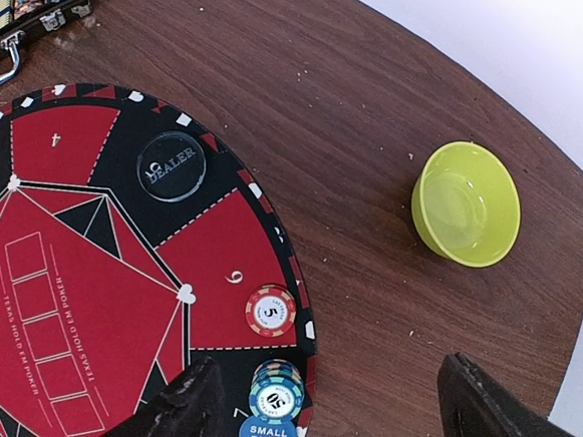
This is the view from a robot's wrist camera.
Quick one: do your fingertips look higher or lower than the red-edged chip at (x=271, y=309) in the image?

lower

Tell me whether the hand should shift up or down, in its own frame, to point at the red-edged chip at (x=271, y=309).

down

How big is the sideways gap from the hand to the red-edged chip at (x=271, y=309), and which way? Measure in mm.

45 to the left

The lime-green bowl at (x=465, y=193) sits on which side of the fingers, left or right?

right

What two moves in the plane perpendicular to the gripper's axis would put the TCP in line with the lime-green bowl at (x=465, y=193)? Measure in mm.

139 to the right and 42 down

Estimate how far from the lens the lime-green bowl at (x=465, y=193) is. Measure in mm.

325

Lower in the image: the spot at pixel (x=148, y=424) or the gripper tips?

the spot at pixel (x=148, y=424)

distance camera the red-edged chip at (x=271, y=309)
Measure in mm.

260

